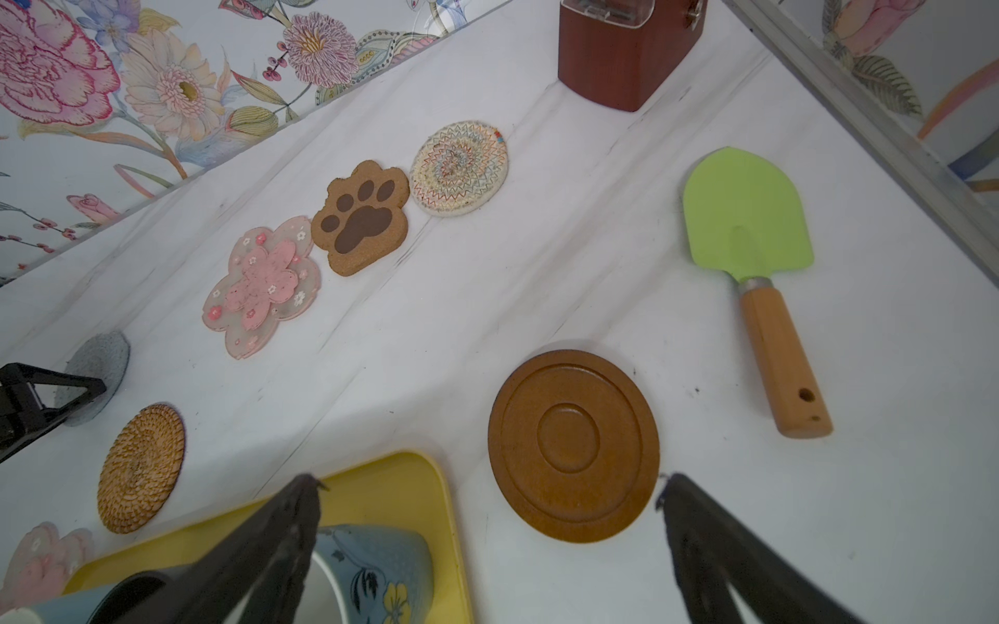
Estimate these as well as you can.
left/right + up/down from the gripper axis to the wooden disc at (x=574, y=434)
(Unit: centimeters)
Right by 6 cm, down by 9 cm.
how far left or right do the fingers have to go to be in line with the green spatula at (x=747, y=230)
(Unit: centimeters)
Right by 19 cm.
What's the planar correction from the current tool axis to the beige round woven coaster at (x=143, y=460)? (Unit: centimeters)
Left by 34 cm, down by 21 cm.
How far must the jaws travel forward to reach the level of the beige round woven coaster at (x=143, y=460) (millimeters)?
About 181 mm.
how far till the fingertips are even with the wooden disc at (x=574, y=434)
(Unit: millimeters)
About 106 mm.
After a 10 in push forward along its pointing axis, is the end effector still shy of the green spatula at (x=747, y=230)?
No.
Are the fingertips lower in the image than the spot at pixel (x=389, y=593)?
No.
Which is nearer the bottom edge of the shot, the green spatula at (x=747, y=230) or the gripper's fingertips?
The gripper's fingertips.
